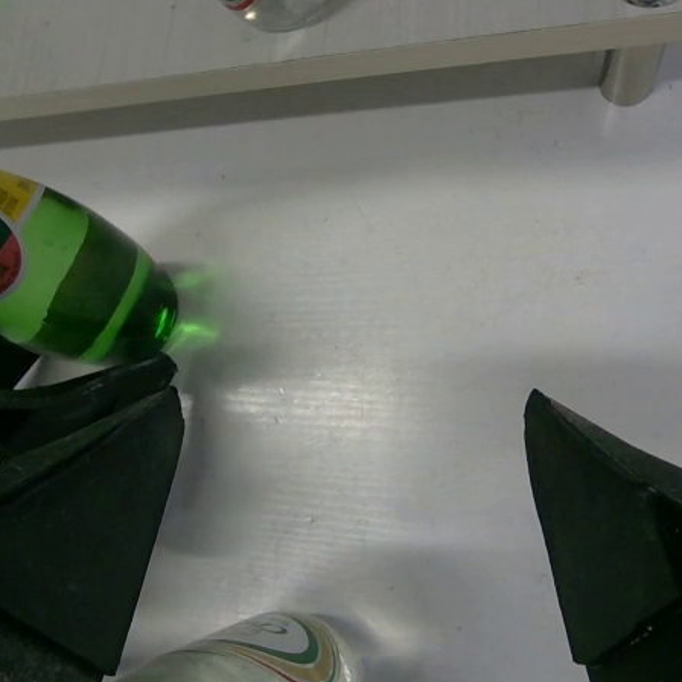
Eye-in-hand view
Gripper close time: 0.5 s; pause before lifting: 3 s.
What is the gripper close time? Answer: 0.5 s
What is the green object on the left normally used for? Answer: It is a bottle, normally used to hold a drink.
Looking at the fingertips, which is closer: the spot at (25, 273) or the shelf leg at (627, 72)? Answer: Should be the spot at (25, 273).
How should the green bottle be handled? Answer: Grip gently and avoid dropping it.
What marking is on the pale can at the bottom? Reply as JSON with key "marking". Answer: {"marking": "white oval with a green and gold border"}
